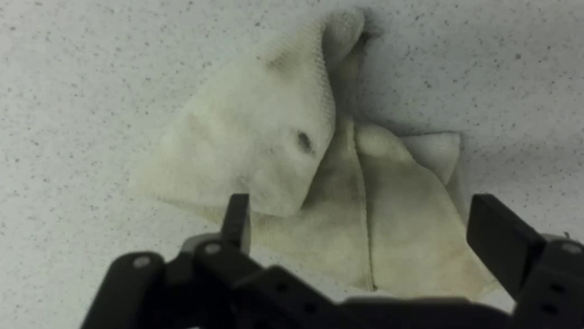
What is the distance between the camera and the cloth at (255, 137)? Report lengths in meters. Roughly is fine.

about 0.21 meters

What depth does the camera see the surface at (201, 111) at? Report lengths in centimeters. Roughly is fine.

about 22 centimeters

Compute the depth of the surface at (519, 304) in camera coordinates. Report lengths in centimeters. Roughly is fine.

about 9 centimeters

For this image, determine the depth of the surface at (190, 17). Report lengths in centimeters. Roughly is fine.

about 20 centimeters

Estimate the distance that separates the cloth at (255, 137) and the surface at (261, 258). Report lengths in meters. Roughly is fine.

about 0.10 meters

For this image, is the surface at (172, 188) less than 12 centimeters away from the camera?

no

